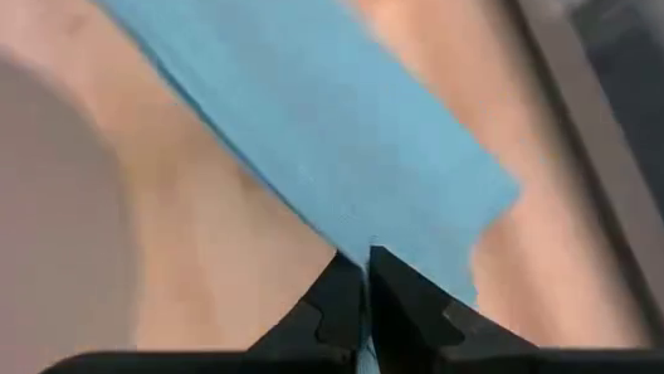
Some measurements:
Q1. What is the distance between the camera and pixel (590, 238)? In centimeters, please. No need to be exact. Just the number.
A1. 29

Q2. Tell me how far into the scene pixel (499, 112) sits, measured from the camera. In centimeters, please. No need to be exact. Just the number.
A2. 31

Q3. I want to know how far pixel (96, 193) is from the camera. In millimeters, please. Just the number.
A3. 271

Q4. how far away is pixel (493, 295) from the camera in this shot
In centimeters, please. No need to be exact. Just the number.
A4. 28

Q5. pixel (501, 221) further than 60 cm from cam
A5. no

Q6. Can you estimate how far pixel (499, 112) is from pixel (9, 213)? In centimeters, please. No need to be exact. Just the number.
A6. 35

